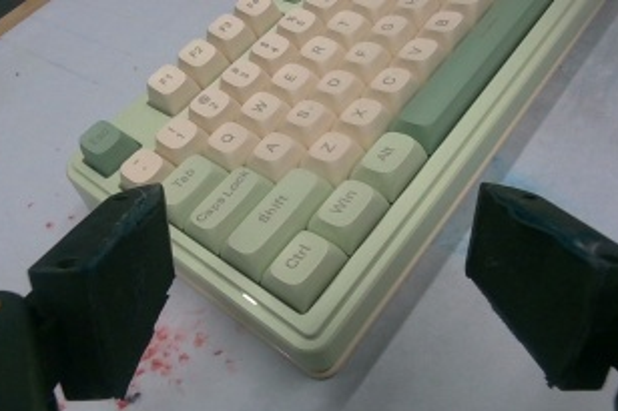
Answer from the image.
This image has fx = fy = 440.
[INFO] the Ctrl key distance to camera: 12.8 centimetres
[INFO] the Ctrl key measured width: 1.7 centimetres
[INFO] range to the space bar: 15.7 centimetres
